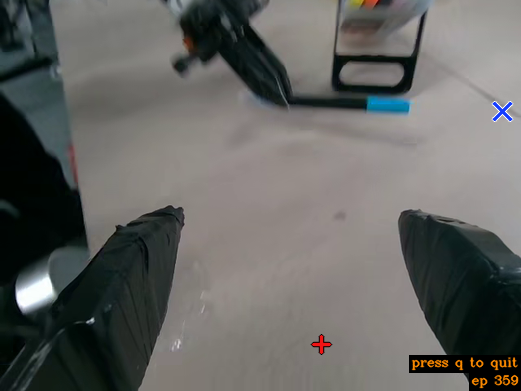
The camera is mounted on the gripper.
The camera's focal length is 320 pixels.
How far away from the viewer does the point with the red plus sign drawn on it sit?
around 0.184 meters

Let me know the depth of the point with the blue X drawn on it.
around 0.297 meters

